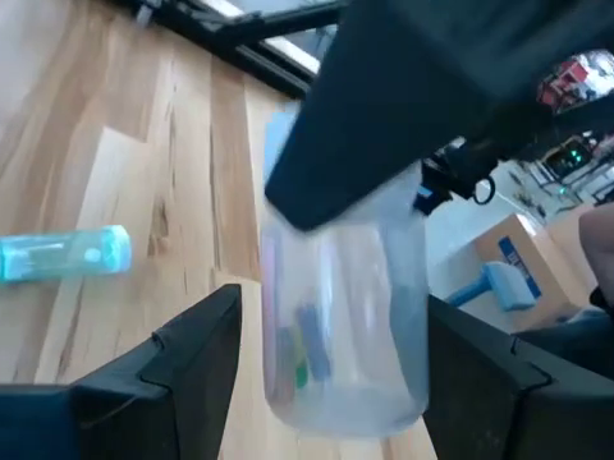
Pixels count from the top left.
[request] How far does the spot at pixel [214, 300] lie from the point of view of this shot?
(A) 0.091 meters
(B) 0.198 meters
[reply] (A)
[request] I'd like the distance from the camera to the spot at pixel [54, 51].
(A) 0.318 meters
(B) 0.218 meters
[reply] (A)
[request] Which is at less depth: the spot at pixel [59, 156] or the spot at pixel [31, 265]?
(A) the spot at pixel [59, 156]
(B) the spot at pixel [31, 265]
[reply] (B)
